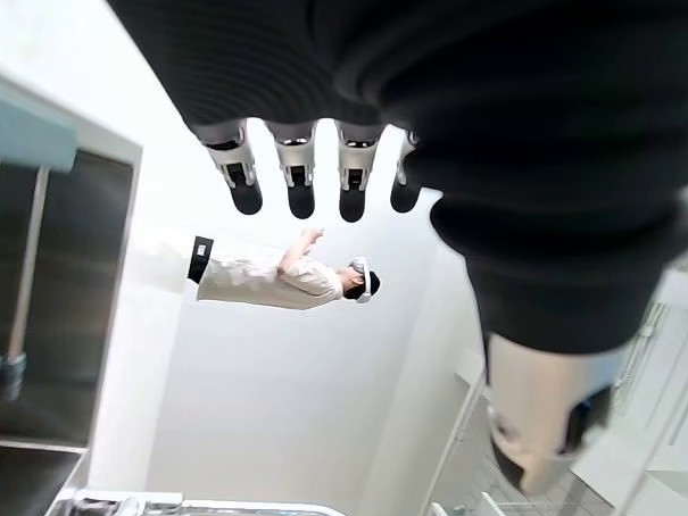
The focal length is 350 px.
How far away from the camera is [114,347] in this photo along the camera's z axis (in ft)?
1.551

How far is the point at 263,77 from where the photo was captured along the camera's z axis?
0.252 feet

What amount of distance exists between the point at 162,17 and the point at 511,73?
5.9cm

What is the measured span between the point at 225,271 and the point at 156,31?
1.488 meters

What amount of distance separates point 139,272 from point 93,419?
196 millimetres

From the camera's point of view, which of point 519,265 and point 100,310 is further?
point 100,310

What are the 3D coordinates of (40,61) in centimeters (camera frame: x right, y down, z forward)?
(-16.7, -10.8, 20.2)

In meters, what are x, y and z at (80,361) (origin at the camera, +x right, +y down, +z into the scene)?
(-0.301, 0.119, 0.406)

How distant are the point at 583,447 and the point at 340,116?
10.1cm

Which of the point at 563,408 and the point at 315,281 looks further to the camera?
the point at 315,281

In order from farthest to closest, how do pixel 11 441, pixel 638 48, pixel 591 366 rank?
pixel 11 441, pixel 591 366, pixel 638 48

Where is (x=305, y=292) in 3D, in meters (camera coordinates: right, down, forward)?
(-0.178, 0.160, 1.603)

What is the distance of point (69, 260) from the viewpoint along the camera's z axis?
0.384 metres

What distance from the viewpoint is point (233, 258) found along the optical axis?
1.507 m

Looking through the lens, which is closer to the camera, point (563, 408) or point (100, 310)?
point (563, 408)

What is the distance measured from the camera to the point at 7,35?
0.561ft

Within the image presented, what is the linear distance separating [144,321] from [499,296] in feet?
2.189

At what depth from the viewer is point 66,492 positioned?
0.367 metres

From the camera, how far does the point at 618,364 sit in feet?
0.227

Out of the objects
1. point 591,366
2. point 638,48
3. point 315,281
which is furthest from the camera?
point 315,281

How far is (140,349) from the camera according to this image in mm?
631

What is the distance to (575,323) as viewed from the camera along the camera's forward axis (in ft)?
0.205

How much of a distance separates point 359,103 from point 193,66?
35 mm
